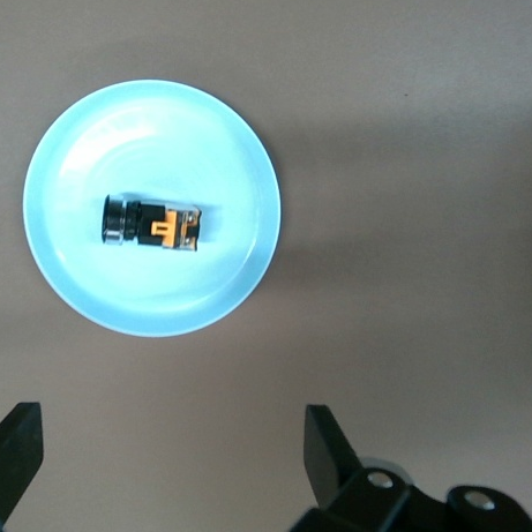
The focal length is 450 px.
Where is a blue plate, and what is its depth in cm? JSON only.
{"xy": [157, 140], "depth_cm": 32.1}
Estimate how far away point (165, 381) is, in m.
0.375
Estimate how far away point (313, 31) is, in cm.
30.8
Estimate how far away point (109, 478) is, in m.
0.399
